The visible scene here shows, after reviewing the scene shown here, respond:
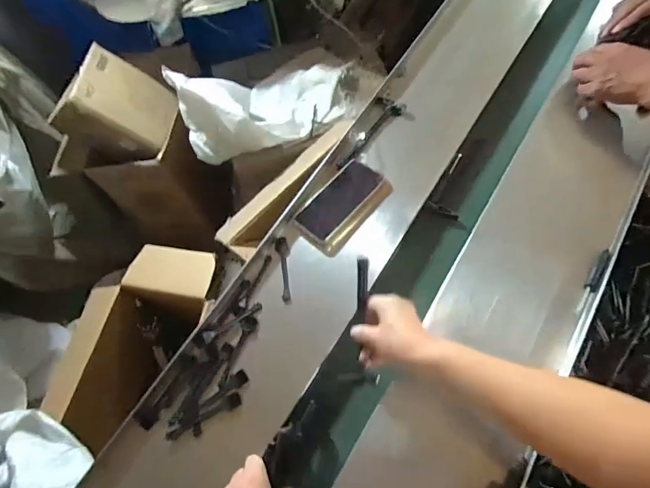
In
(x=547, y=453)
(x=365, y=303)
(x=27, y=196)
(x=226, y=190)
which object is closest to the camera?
(x=547, y=453)

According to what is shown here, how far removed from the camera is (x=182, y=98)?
1.20 m

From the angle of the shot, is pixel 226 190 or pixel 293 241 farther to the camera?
pixel 226 190

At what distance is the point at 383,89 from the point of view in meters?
0.79

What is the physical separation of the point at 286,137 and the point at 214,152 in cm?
22.9

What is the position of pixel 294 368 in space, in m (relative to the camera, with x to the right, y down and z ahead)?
(-0.045, 0.184, 0.607)

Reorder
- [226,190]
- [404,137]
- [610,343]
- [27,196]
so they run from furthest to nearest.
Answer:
[226,190]
[27,196]
[404,137]
[610,343]

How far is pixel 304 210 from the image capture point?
694mm

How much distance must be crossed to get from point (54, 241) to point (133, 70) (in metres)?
0.67

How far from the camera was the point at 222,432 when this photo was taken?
56.0 centimetres

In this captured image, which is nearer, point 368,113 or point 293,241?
point 293,241

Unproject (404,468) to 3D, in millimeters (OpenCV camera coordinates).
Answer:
(101, 285, 522)

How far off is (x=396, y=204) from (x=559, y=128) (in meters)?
0.30

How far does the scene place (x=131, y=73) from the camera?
1.21 meters

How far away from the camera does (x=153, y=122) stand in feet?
4.10

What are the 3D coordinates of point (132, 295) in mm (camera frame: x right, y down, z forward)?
(-493, 132, 1050)

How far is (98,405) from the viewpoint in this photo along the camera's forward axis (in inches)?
36.81

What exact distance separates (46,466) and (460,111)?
3.418 feet

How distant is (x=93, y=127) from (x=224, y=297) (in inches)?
33.49

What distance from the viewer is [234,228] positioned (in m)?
1.05

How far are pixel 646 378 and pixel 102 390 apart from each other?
1054 mm

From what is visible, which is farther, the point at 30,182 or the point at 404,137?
the point at 30,182

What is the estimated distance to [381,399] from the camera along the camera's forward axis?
0.55 m
